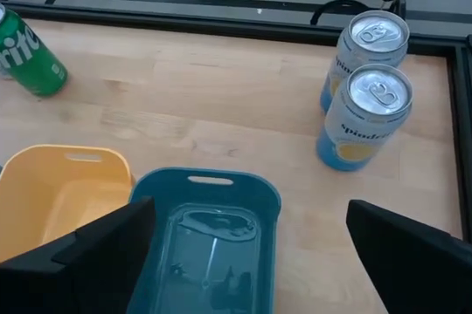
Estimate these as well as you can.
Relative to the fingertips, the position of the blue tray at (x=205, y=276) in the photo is lower.
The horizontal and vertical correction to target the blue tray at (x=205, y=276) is 3.2 cm left and 17.1 cm down.
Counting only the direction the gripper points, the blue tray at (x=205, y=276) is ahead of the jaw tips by 14.7 cm.
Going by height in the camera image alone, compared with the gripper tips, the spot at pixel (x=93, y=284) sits lower.
